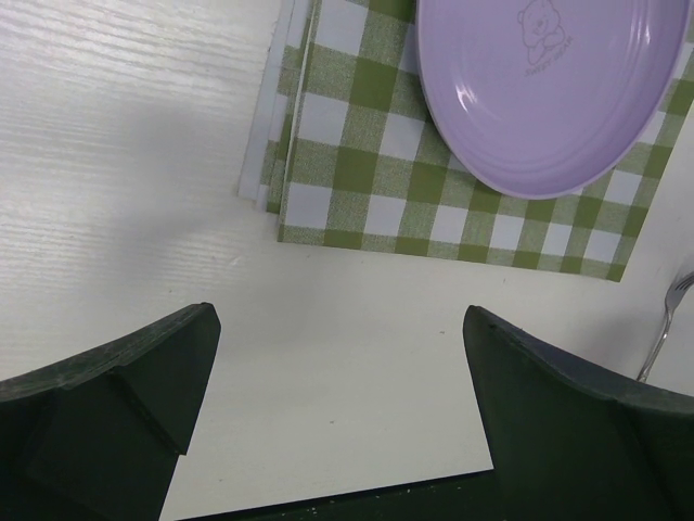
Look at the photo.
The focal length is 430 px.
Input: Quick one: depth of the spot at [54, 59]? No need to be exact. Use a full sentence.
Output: The distance between the lens and the spot at [54, 59] is 7 in.
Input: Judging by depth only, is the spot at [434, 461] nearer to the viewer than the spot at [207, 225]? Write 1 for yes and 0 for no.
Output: 0
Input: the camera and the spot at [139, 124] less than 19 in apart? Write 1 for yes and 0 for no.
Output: 1
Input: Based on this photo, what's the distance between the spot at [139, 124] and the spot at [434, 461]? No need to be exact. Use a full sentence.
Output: The direct distance between the spot at [139, 124] and the spot at [434, 461] works out to 13 in.
